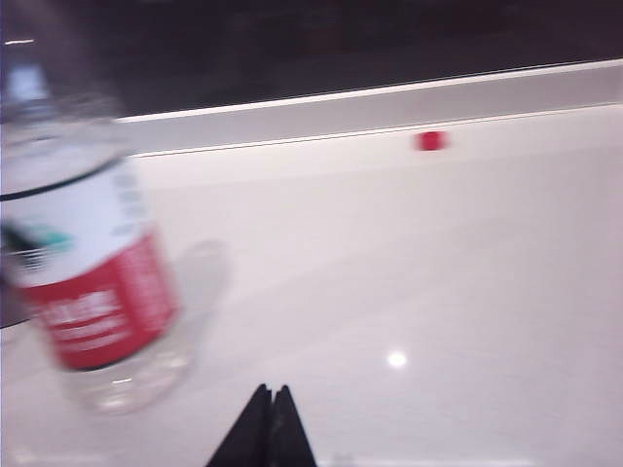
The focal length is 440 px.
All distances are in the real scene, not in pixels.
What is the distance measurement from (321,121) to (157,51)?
0.788 feet

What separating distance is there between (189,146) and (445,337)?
0.500m

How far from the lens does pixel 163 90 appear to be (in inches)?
24.61

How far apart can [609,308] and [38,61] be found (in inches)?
11.98

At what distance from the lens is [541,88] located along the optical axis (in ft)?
1.857

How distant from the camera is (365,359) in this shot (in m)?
0.244

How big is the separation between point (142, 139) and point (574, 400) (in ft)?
1.997

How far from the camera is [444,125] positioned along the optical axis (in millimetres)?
590

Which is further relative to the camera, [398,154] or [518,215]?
[398,154]

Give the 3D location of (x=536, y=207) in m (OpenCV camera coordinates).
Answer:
(0.181, -0.020, 0.367)

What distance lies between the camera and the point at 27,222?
17.4 cm

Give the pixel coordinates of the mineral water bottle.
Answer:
[83,244]

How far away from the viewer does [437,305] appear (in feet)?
0.903

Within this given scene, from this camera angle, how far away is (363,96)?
58.9 centimetres

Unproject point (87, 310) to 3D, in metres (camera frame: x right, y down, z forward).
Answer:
(-0.101, 0.035, 0.196)

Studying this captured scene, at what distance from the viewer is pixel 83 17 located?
23.01 inches

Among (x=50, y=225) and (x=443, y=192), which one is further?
(x=443, y=192)

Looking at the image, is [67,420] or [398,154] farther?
[398,154]
